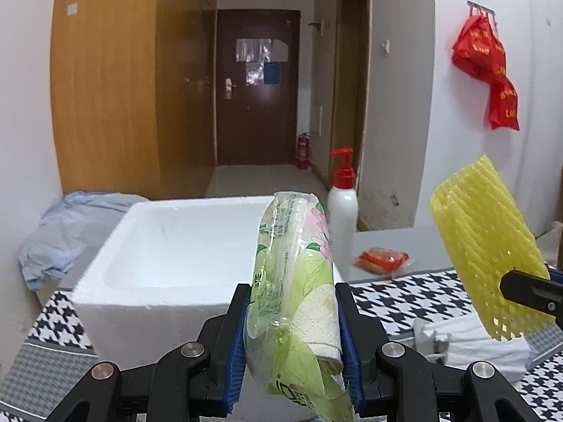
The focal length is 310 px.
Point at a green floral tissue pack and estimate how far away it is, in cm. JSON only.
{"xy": [293, 343], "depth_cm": 8.1}
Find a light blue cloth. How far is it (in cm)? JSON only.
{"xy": [81, 219], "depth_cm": 111.3}
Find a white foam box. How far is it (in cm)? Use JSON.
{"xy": [169, 271], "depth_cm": 31.9}
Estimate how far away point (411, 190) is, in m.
1.526
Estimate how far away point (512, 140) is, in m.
1.401
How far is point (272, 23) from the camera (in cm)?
325.7
